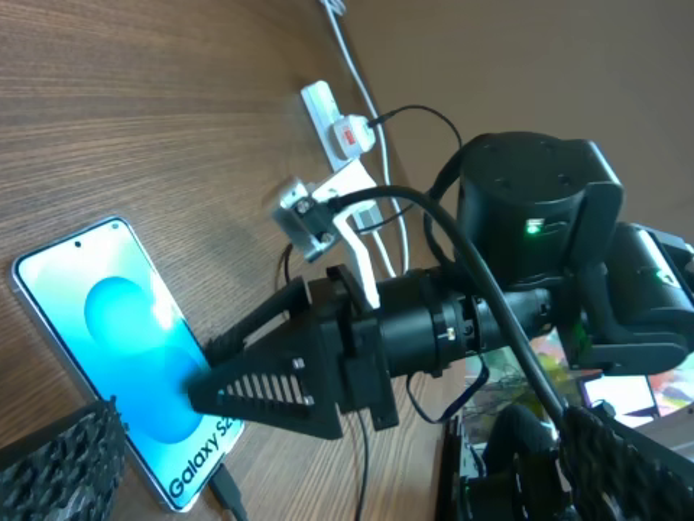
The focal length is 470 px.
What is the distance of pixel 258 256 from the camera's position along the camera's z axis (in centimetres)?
38.2

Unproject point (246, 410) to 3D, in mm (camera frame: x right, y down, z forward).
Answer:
(-52, 77, 241)

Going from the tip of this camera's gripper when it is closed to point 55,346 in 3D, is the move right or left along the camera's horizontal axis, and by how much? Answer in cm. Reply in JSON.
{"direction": "left", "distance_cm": 12.9}

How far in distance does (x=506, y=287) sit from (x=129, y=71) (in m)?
0.277

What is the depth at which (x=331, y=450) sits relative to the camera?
15.24 inches

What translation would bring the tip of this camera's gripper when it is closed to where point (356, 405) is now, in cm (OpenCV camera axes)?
(0.5, 3.8, 13.6)

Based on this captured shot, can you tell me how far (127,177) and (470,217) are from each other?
0.203m

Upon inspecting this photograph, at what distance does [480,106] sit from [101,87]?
0.749m

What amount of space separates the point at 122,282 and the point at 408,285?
0.151 meters

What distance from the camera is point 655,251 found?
253 millimetres

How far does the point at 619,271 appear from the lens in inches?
9.68

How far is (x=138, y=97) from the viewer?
0.314m

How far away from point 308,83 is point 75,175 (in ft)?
1.407

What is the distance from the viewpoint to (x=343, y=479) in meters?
0.389

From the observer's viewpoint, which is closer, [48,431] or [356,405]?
[48,431]

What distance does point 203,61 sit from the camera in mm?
403

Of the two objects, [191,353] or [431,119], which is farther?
[431,119]

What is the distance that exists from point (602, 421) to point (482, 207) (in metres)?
0.131

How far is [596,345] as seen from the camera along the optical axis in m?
0.235

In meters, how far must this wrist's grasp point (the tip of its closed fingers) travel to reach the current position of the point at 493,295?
0.110

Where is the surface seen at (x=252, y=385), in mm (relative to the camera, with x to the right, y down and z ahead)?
(-48, 64, 240)

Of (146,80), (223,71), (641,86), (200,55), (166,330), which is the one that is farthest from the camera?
(641,86)

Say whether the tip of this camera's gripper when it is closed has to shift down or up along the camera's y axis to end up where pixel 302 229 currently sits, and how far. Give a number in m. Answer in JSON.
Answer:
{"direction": "up", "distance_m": 0.049}

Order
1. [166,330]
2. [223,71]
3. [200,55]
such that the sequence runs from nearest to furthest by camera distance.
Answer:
[166,330] < [200,55] < [223,71]

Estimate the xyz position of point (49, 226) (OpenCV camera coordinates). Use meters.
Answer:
(-0.144, -0.016, 0.226)

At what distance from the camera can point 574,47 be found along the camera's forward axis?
811 mm

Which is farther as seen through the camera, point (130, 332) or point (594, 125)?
point (594, 125)
